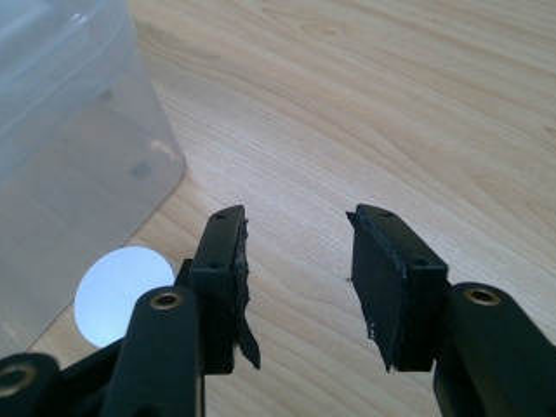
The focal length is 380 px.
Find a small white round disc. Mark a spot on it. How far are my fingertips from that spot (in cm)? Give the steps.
Where the fingertips would meet: pixel (298, 230), depth ≈ 11.2 cm
Small white round disc: pixel (132, 271), depth ≈ 14.7 cm
Ahead = object depth - fingertip depth = 14.7 - 11.2 = 3.5 cm
Right of the fingertips ≈ -6.2 cm
Down from the fingertips ≈ 1.8 cm
Total distance = sqrt(ahead^2 + right^2 + down^2) = sqrt(3.5^2 + (-6.2)^2 + 1.8^2) = 7.3 cm
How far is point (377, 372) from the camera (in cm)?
16.9
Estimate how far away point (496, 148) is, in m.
0.221
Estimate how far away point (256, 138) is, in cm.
24.0
